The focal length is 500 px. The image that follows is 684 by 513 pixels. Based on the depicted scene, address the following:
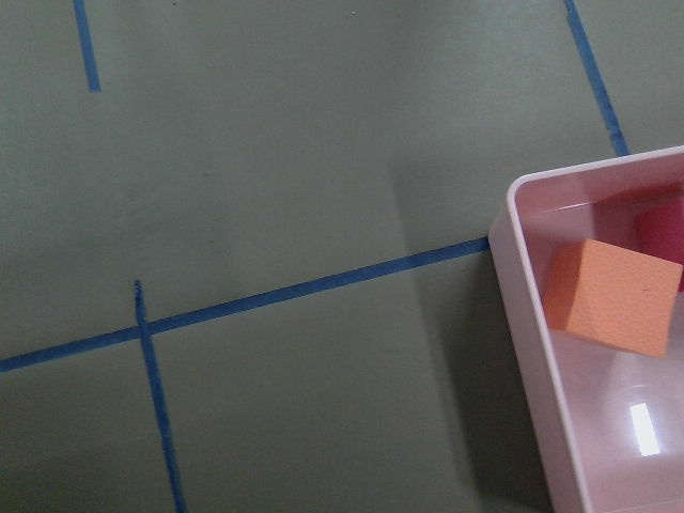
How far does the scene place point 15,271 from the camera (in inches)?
16.26

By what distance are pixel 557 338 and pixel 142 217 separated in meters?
0.340

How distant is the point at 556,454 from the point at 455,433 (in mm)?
79

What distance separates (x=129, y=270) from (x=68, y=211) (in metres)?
0.075

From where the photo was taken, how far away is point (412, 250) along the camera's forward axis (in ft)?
1.280

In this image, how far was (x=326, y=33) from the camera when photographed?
416 mm

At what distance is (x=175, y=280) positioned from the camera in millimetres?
402

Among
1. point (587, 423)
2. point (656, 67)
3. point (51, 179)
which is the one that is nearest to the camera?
point (587, 423)

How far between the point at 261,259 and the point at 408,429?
0.174m

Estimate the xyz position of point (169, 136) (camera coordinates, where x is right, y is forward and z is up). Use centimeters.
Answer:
(-14.5, 41.6, 10.3)

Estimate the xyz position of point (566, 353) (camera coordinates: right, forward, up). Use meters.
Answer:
(0.166, 0.368, -0.070)

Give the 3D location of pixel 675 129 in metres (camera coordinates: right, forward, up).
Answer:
(0.259, 0.385, 0.101)

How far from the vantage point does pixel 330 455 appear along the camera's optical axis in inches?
14.86

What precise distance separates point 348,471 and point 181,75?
0.350m

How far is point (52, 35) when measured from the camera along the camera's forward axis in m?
0.435

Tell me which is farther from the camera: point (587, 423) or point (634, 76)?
point (634, 76)

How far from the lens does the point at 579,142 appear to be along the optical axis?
0.389 m

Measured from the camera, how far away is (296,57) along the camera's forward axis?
0.415 metres

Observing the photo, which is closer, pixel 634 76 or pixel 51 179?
pixel 634 76

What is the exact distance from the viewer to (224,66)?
0.419 m

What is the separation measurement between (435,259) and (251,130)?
18.3 centimetres

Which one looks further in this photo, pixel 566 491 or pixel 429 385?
pixel 429 385

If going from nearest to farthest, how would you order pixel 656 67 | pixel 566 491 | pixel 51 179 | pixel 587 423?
pixel 566 491 < pixel 587 423 < pixel 656 67 < pixel 51 179
